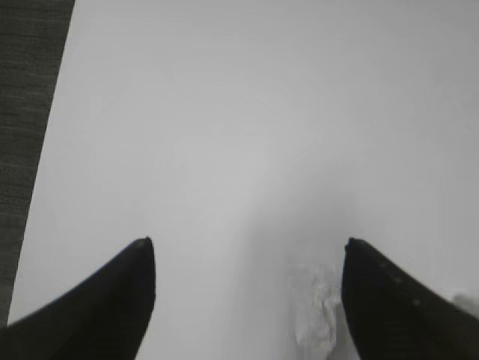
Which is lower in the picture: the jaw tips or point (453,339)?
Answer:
point (453,339)
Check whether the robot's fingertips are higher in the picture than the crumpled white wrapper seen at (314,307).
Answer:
yes
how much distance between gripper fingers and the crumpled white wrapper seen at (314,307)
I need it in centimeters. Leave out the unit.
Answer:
27.4
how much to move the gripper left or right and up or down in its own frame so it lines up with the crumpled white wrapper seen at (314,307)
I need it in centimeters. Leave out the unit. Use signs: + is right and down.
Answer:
6.8, 18.2
